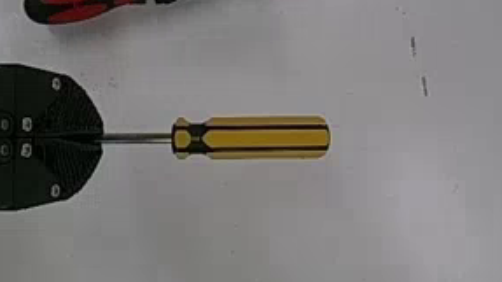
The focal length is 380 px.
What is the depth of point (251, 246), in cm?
29.1
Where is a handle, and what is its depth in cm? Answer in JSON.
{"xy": [257, 137], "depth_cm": 19.2}
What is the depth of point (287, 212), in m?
0.299
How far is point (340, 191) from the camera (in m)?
0.310
